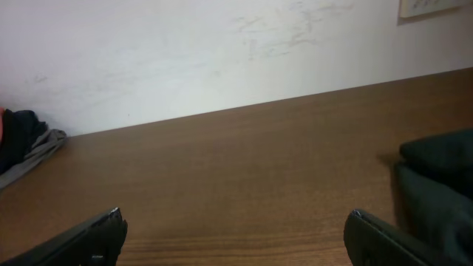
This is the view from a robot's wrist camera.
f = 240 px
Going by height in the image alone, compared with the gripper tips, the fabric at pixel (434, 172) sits higher.
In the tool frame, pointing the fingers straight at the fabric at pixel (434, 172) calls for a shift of 23.3 centimetres to the right and 8.7 centimetres down.
